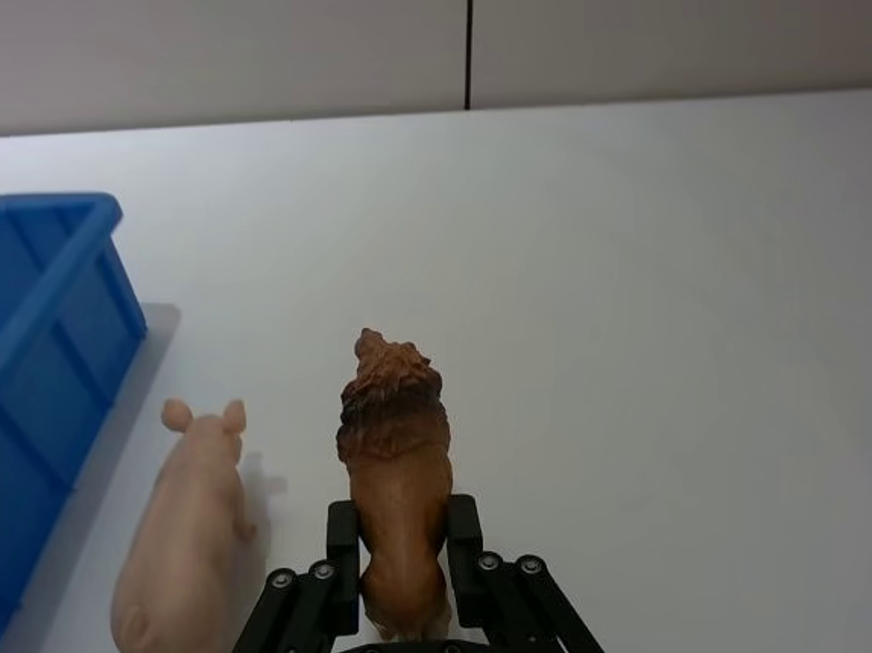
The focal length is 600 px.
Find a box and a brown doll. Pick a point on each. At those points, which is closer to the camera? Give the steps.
Box: at (8, 228), depth ≈ 28.2 cm
Brown doll: at (391, 441), depth ≈ 16.3 cm
Compare the depths: 16.3 < 28.2
Answer: brown doll
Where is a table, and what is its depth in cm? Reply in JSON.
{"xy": [631, 304], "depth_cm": 31.3}
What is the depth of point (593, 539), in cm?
22.1
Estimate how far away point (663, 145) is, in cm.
41.8
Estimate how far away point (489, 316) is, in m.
0.314
